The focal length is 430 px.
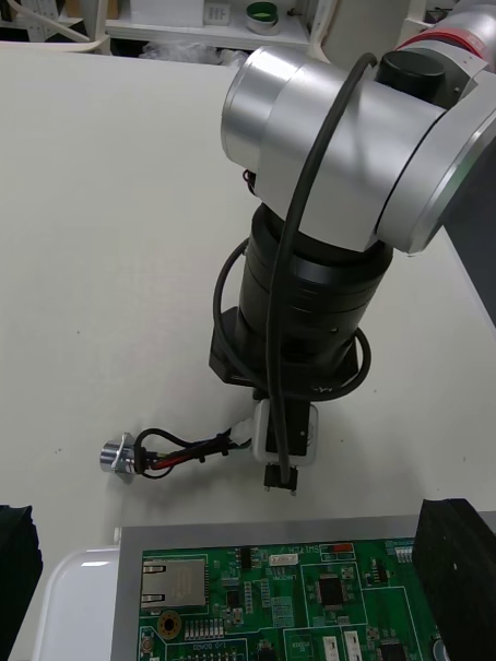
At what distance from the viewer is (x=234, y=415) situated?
0.405 metres

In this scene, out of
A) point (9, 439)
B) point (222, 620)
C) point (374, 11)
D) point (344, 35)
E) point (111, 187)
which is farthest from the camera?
point (344, 35)

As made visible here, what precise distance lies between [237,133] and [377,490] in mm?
317

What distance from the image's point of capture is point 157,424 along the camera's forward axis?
39.0 cm

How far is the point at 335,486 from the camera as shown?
381 mm

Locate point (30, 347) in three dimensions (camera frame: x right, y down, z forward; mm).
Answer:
(-208, 17, 405)

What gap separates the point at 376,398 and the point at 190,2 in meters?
2.437

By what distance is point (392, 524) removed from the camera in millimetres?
205

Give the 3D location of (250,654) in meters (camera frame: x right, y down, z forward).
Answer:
(0.001, 0.129, 0.170)

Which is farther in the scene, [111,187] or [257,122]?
[111,187]

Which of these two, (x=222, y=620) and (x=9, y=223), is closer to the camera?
(x=222, y=620)

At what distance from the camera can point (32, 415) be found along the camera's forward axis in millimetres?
373

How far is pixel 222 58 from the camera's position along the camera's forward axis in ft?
7.273

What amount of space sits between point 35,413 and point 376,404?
32.0 centimetres

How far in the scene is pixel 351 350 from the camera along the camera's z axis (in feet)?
1.064

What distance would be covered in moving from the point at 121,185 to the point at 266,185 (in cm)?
38.8

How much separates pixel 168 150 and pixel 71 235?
210 millimetres

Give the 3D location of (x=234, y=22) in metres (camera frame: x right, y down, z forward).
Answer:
(-0.075, -1.694, 2.302)

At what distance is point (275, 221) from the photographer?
0.817 feet

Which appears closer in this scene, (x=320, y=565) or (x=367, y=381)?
(x=320, y=565)

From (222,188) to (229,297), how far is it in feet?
0.616

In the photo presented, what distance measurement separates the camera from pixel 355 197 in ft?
0.655

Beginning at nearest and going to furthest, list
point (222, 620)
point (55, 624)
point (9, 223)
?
1. point (222, 620)
2. point (55, 624)
3. point (9, 223)
